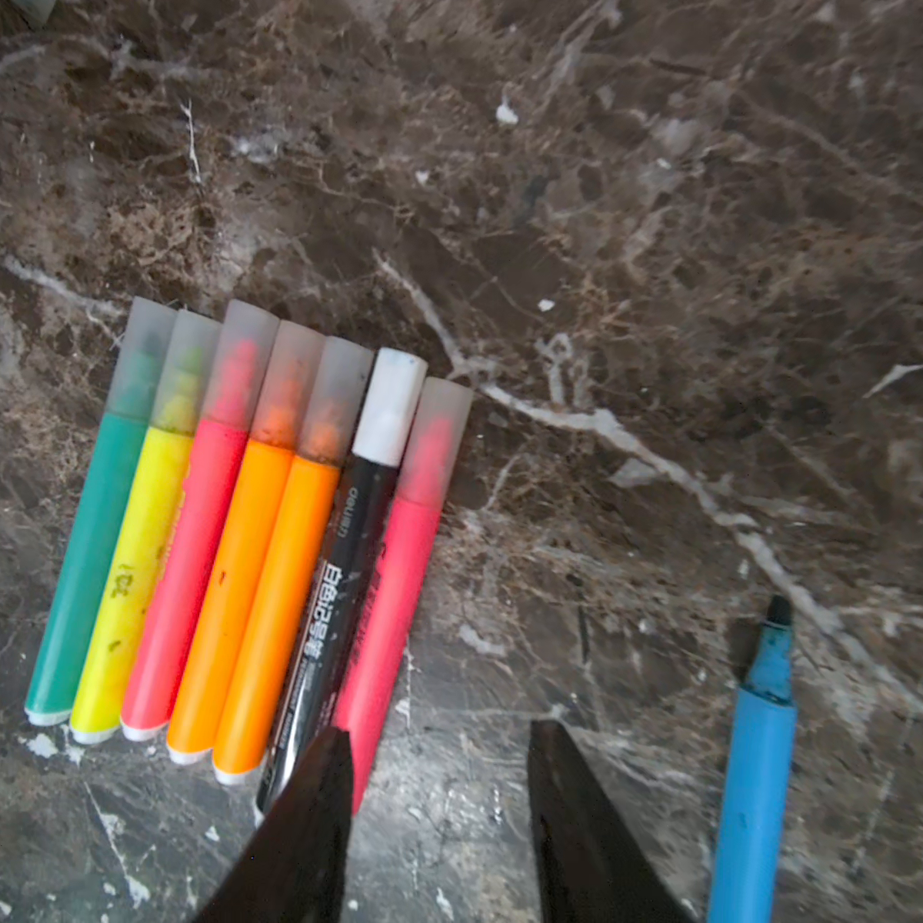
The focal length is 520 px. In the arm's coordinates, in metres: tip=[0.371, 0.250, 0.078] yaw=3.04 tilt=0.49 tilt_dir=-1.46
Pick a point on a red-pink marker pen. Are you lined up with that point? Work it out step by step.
Red-pink marker pen: at (392, 598)
Going straight down, the gripper lands at: (466, 632)
Gap right in the image ≈ -0.021 m
Gap up in the image ≈ 0.013 m
Image right, in the arm's axes = (cos(yaw), sin(yaw)) = (cos(3.04), sin(3.04)) = (-0.995, 0.101)
Image up, in the arm's axes = (-sin(yaw), cos(yaw)) = (-0.101, -0.995)
Move = gap right × image right + gap up × image up = -0.021 × (-0.995, 0.101) + 0.013 × (-0.101, -0.995) = (0.020, -0.015) m
Goal = tip + move = (0.371, 0.250) + (0.020, -0.015) = (0.391, 0.235) m
Distance to move = √(0.020² + (-0.015)²) = 0.025 m
Lined up (within 0.02 m)? 0.025 ≥ 0.02, so no
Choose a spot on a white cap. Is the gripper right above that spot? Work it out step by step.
White cap: at (398, 376)
Going straight down, the gripper lands at: (466, 632)
Gap right in the image ≈ -0.020 m
Gap up in the image ≈ 0.074 m
Image right, in the arm's axes = (cos(yaw), sin(yaw)) = (cos(3.04), sin(3.04)) = (-0.995, 0.101)
Image up, in the arm's axes = (-sin(yaw), cos(yaw)) = (-0.101, -0.995)
Move = gap right × image right + gap up × image up = -0.020 × (-0.995, 0.101) + 0.074 × (-0.101, -0.995) = (0.012, -0.076) m
Goal = tip + move = (0.371, 0.250) + (0.012, -0.076) = (0.383, 0.174) m
Distance to move = √(0.012² + (-0.076)²) = 0.077 m
Lined up (within 0.02 m)? 0.077 ≥ 0.02, so no
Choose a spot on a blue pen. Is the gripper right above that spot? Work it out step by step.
Blue pen: at (746, 805)
Going straight down, the gripper lands at: (466, 632)
Gap right in the image ≈ 0.079 m
Gap up in the image ≈ -0.038 m
Image right, in the arm's axes = (cos(yaw), sin(yaw)) = (cos(3.04), sin(3.04)) = (-0.995, 0.101)
Image up, in the arm's axes = (-sin(yaw), cos(yaw)) = (-0.101, -0.995)
Move = gap right × image right + gap up × image up = 0.079 × (-0.995, 0.101) + (-0.038) × (-0.101, -0.995) = (-0.075, 0.046) m
Goal = tip + move = (0.371, 0.250) + (-0.075, 0.046) = (0.296, 0.296) m
Distance to move = √((-0.075)² + 0.046²) = 0.088 m
Lined up (within 0.02 m)? 0.088 ≥ 0.02, so no
